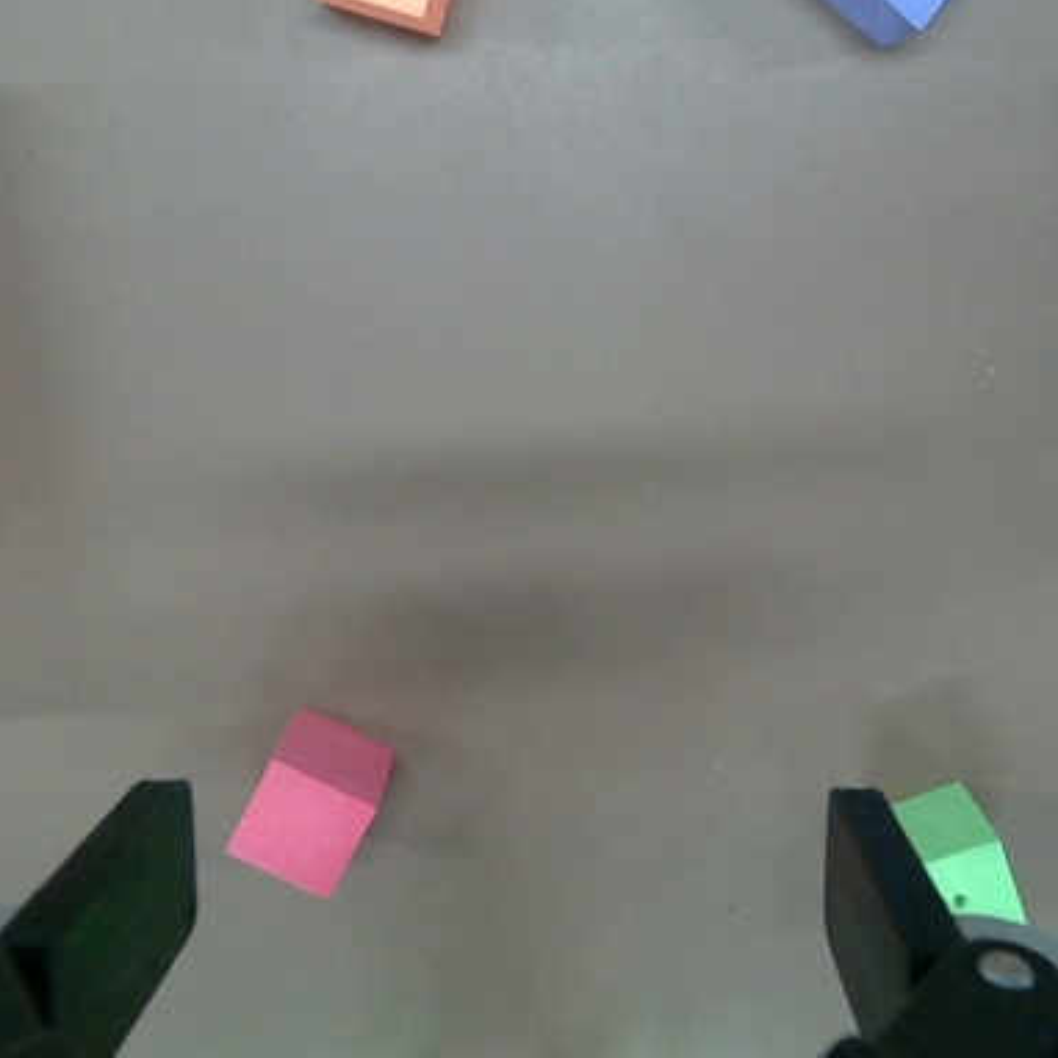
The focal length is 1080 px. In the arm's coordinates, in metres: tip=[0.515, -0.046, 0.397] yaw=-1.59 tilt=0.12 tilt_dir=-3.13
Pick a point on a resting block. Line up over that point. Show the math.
Resting block: at (317, 796)
Going straight down, the gripper lands at: (558, 364)
Gap right in the picture ≈ -0.126 m
Gap up in the picture ≈ -0.205 m
Picture right, in the arm's axes = (cos(yaw), sin(yaw)) = (cos(-1.59), sin(-1.59)) = (-0.019, -1.000)
Picture up, in the arm's axes = (-sin(yaw), cos(yaw)) = (1.000, -0.019)
Move = gap right × picture right + gap up × picture up = -0.126 × (-0.019, -1.000) + (-0.205) × (1.000, -0.019) = (-0.203, 0.130) m
Goal = tip + move = (0.515, -0.046) + (-0.203, 0.130) = (0.312, 0.084) m
Length of the move = √((-0.203)² + 0.130²) = 0.241 m
Lined up before the move (within 0.02 m)? 0.241 ≥ 0.02, so no
